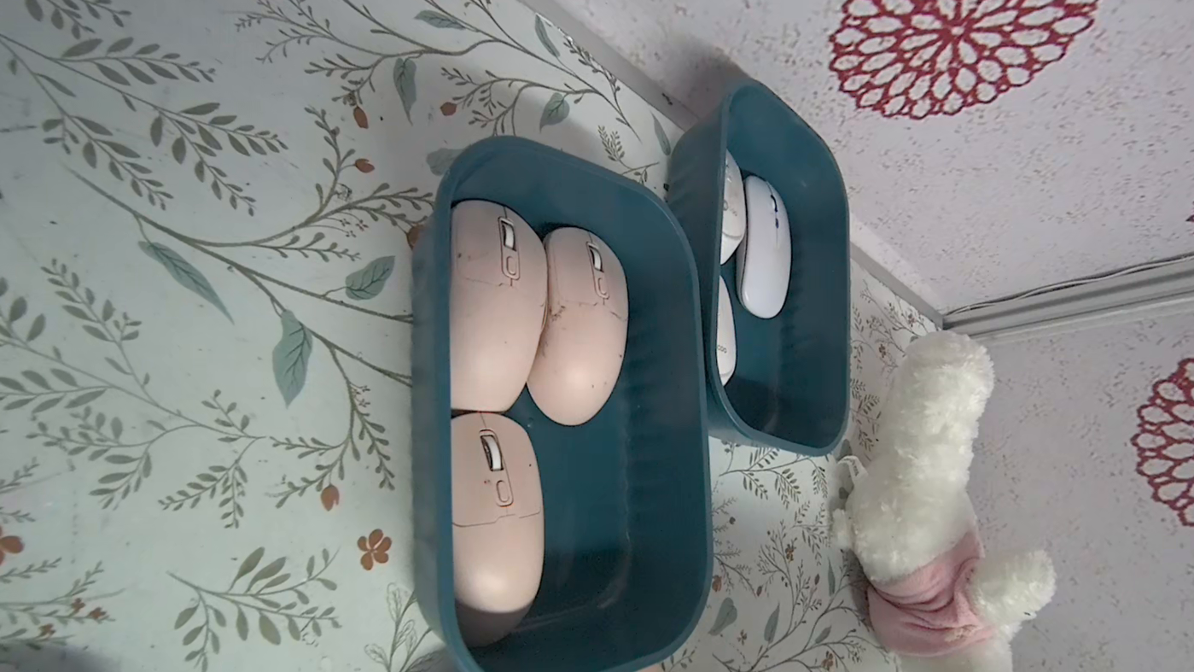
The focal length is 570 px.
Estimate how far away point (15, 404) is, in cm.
20.3
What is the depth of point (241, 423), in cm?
24.8
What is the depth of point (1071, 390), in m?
0.717
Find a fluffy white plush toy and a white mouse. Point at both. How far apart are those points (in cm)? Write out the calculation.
Fluffy white plush toy: at (952, 602), depth ≈ 46.5 cm
White mouse: at (765, 254), depth ≈ 47.5 cm
Difference in the image plane ≈ 30.8 cm
Depth difference = 47.5 − 46.5 = 1.0 cm
Total distance = √(difference in the image plane² + depth difference²) = √(30.8² + 1.0²) = 30.8 cm
